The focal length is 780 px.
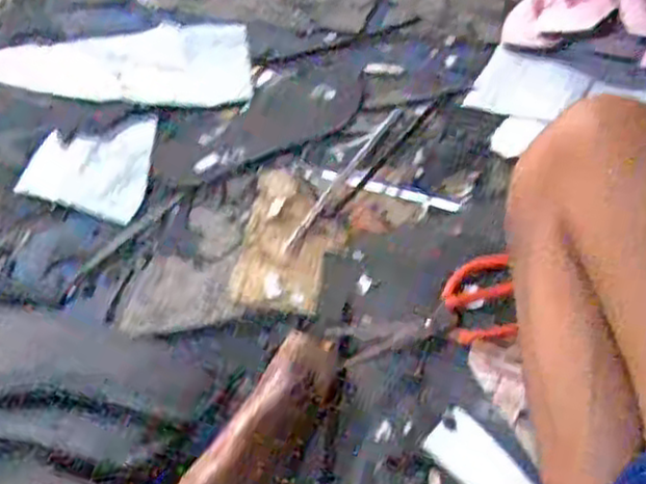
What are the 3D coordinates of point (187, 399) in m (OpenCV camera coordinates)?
(-0.103, 0.121, 0.626)

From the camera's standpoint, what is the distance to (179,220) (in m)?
0.763

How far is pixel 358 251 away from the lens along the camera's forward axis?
741 mm

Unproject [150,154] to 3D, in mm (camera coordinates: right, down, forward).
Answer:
(-170, -88, 795)

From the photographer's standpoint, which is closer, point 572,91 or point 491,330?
point 491,330

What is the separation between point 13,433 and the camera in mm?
596

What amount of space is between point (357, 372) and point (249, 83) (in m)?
0.388

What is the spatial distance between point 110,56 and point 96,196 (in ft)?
0.663

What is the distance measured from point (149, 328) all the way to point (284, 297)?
0.116 metres

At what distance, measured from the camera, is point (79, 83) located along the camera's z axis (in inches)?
34.26

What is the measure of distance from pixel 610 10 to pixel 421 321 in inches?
18.32

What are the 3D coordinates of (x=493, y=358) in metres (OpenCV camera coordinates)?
(0.139, 0.095, 0.635)

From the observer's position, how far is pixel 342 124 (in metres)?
0.850

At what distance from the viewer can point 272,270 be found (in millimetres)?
719

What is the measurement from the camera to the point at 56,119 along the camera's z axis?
2.745ft

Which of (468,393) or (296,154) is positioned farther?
(296,154)

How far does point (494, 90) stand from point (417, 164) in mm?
152

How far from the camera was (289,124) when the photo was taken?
84.9cm

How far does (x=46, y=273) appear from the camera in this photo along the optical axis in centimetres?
72.8

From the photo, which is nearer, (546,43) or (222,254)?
(222,254)

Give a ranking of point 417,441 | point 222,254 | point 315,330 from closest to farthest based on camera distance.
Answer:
point 417,441 < point 315,330 < point 222,254

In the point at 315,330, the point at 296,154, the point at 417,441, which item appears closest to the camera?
the point at 417,441

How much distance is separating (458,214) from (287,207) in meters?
0.172
